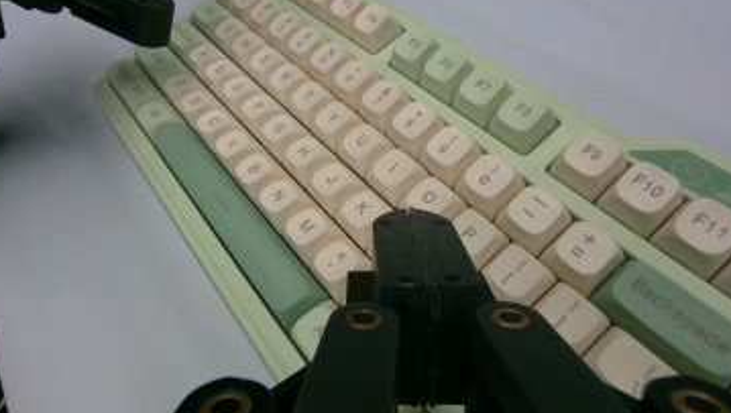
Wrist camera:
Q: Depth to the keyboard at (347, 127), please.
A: approximately 18.0cm
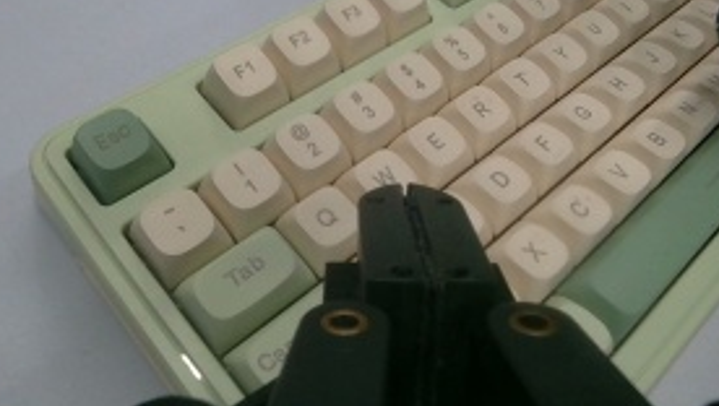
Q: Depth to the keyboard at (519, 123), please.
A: approximately 16.4cm
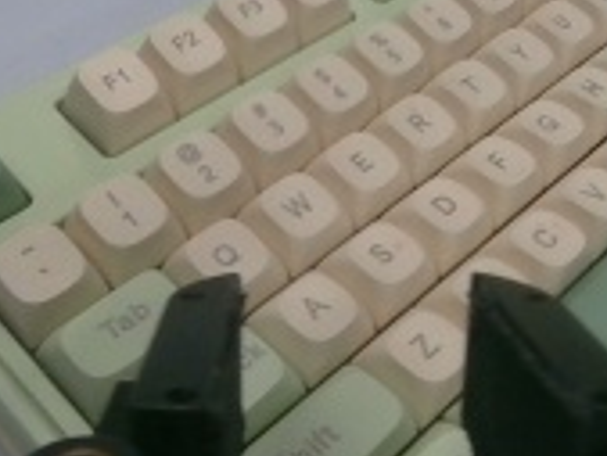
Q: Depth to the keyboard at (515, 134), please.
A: approximately 17.9cm
